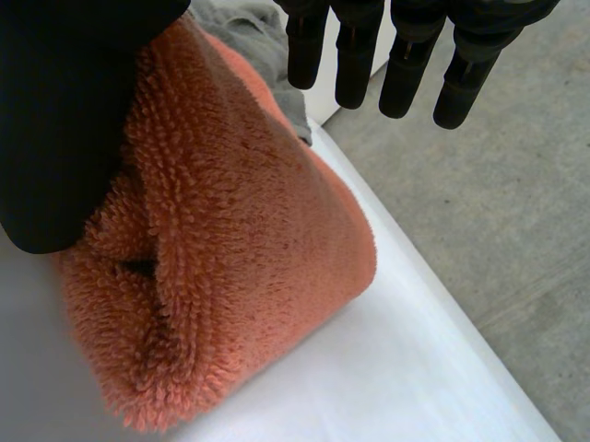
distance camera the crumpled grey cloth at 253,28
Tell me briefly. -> Roughly 512 mm.
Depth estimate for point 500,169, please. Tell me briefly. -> Close to 643 mm.
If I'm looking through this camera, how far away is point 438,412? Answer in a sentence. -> I'd estimate 238 mm.
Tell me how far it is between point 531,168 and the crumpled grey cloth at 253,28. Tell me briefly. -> Close to 508 mm.
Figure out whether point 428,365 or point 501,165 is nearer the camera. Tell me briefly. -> Going with point 428,365.
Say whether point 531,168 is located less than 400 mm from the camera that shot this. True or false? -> False.
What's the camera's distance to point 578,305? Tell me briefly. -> Maybe 530 mm.
